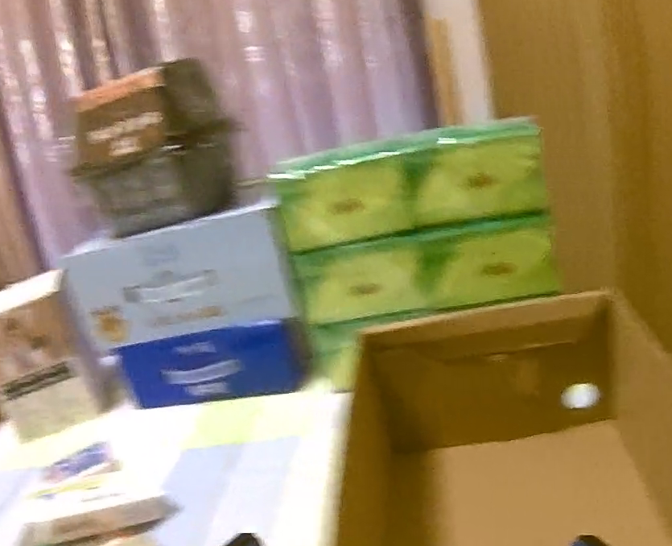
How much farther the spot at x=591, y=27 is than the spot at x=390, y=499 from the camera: 223 mm.
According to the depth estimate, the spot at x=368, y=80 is 1492 mm from the camera.
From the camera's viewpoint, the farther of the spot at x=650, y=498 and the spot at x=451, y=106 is the spot at x=451, y=106.
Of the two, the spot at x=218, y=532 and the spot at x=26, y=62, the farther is the spot at x=26, y=62.
